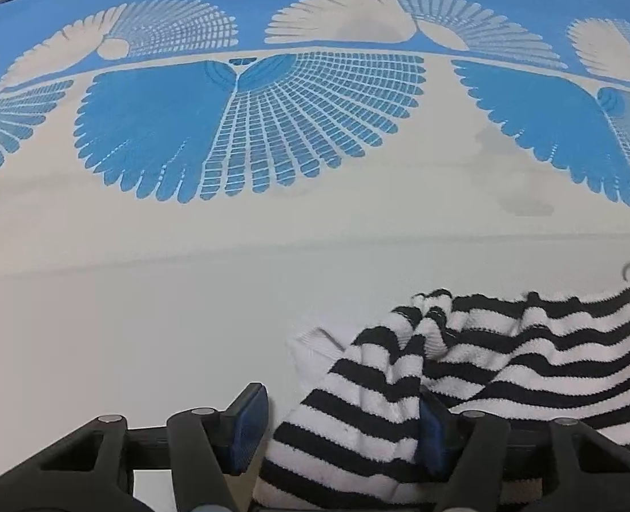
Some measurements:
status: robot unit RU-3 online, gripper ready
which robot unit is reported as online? RU-3
If I'm looking through this camera, how far away is pixel column 398, row 167? Round it. Use a full sentence. Relative to the camera, pixel column 398, row 167 sits at a depth of 24 cm.
I'd like the distance from the camera to pixel column 37, row 21. Round it. Use a full sentence. The distance from the camera to pixel column 37, row 21 comes out to 42 cm.
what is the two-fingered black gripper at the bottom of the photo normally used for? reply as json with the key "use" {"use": "grasping and holding objects"}
What's the camera's distance to the bed sheet @ column 95, row 319? Round it. Use a full sentence. The distance between the lens and the bed sheet @ column 95, row 319 is 19 cm.
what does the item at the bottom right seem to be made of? soft knit fabric
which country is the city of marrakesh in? morocco
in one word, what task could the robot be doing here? folding
